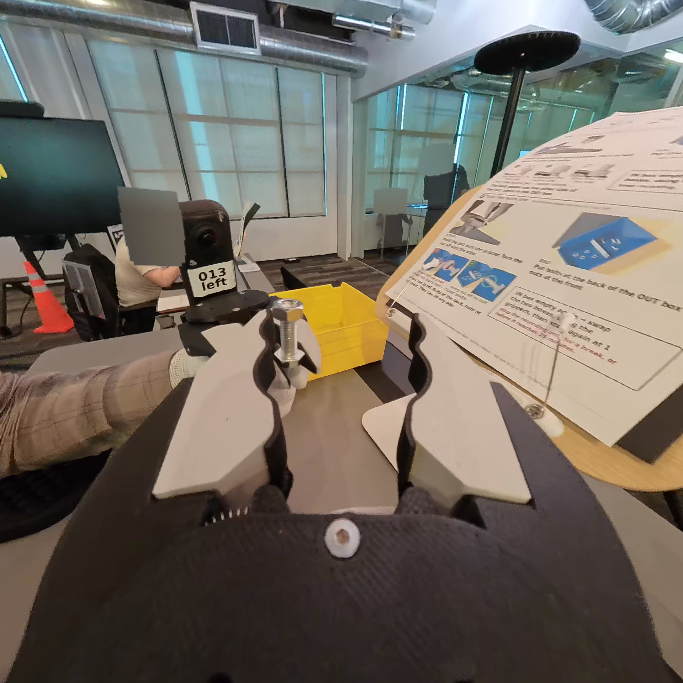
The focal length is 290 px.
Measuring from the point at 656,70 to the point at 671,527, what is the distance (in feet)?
15.654

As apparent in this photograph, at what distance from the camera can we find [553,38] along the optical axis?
3.680 ft

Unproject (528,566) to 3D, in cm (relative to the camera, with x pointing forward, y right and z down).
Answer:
(4.7, 3.0, 3.7)

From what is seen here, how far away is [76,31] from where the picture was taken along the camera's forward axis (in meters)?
3.110

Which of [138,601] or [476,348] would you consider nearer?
[138,601]

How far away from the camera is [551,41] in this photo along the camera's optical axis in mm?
1143

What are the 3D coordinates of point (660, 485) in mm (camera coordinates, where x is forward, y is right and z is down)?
(170, 189, 86)

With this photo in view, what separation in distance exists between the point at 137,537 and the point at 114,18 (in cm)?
488.2

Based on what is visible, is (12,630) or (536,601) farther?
(12,630)

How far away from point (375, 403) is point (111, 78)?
214.54 inches

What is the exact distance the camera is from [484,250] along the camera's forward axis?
333mm

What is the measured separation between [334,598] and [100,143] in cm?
399.4

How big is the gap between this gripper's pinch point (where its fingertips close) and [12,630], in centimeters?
38.1

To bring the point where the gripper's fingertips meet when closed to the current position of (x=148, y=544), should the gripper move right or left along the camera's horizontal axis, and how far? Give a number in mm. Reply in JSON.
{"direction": "left", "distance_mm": 35}

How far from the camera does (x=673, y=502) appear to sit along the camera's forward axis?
1309mm

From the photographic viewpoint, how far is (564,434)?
0.209m

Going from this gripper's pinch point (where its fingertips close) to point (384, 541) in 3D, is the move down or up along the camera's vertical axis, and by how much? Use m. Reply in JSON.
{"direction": "down", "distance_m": 0.049}

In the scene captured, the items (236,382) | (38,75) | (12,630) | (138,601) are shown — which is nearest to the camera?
(138,601)

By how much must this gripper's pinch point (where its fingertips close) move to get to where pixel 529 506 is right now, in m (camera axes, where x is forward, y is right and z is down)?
(-0.094, 0.038, 0.049)

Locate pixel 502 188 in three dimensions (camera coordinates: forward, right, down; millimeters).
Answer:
(362, 203, -193)

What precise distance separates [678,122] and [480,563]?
1.662 feet

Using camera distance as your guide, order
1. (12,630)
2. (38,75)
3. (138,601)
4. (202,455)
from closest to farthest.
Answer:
(138,601), (202,455), (12,630), (38,75)

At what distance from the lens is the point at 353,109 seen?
4.502m

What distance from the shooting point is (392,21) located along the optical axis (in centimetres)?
298.2

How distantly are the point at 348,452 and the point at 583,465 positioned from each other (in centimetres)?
25.8

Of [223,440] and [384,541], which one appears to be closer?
[384,541]

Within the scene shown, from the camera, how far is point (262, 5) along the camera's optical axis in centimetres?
352.5
